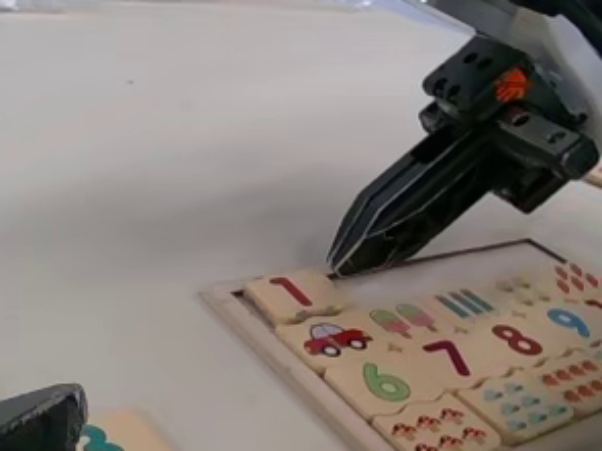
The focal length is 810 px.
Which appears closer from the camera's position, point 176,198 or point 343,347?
point 343,347

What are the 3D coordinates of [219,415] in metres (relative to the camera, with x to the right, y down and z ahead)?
(-0.025, 0.058, 0.242)

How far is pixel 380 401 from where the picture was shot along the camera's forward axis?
260mm

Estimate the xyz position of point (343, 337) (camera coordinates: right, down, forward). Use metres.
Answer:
(0.015, 0.041, 0.289)

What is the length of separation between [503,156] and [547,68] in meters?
0.044

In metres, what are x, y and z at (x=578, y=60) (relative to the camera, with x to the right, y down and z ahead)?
(0.094, -0.055, 0.282)

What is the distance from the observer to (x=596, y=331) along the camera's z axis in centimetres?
33.4

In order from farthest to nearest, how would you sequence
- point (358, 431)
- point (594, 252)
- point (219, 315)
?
point (594, 252) → point (219, 315) → point (358, 431)

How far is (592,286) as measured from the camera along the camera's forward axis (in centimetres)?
37.3

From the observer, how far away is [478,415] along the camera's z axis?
264mm

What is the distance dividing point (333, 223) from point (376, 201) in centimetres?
6.1

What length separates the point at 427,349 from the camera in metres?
0.293

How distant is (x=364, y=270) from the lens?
33.7 centimetres

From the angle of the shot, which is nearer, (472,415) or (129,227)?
(472,415)

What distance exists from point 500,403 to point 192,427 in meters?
0.108

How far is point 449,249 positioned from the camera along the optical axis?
383 millimetres

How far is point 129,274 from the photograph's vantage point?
0.305 meters

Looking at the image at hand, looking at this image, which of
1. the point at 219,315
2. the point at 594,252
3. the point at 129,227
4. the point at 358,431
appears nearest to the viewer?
the point at 358,431

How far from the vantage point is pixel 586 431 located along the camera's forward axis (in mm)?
271

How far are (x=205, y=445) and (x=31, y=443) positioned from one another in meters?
0.153

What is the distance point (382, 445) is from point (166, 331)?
8.5 centimetres

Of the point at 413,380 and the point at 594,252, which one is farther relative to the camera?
the point at 594,252
